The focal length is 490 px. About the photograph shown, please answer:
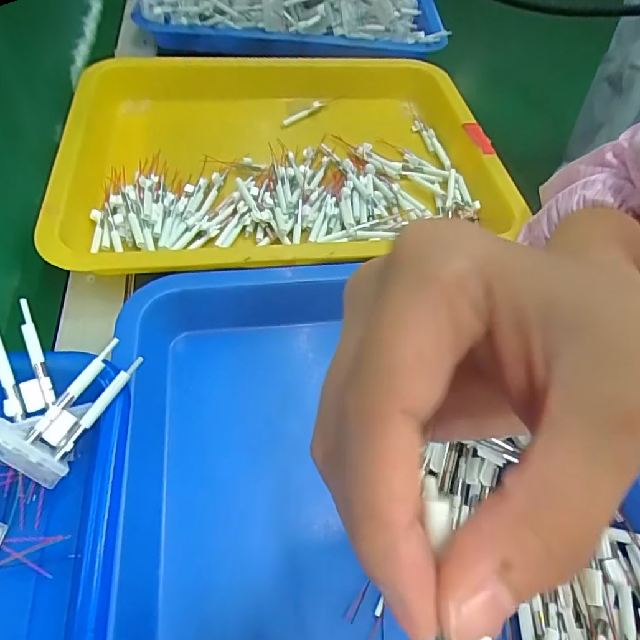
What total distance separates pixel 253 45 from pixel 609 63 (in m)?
1.000

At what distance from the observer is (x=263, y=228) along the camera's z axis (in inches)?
13.73

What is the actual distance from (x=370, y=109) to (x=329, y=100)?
4.1 centimetres

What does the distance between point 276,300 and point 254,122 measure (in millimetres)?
258

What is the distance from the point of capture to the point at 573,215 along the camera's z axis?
26.7cm

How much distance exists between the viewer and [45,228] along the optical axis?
29.7cm

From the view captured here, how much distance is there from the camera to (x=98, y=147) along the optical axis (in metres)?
0.393

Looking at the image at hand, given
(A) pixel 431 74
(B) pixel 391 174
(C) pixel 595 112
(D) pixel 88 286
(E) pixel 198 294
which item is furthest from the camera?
(C) pixel 595 112

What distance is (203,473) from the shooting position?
26.7 cm

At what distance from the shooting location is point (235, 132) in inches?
19.17

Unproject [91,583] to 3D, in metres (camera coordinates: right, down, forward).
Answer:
(-0.097, 0.111, 0.205)

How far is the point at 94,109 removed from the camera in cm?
40.4

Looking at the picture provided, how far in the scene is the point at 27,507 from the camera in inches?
8.48

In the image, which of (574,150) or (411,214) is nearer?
(411,214)

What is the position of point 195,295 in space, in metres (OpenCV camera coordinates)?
(-0.073, -0.014, 0.285)

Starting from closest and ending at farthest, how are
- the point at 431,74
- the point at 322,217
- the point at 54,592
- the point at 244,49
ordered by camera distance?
1. the point at 54,592
2. the point at 322,217
3. the point at 431,74
4. the point at 244,49

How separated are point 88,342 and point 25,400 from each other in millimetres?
77

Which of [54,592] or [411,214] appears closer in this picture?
[54,592]

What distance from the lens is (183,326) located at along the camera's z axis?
11.35 inches

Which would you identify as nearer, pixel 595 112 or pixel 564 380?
pixel 564 380

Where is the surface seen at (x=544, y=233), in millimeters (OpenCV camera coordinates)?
(141, -55, 304)

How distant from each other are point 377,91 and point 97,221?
29.6 cm

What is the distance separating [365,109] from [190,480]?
38.9 centimetres
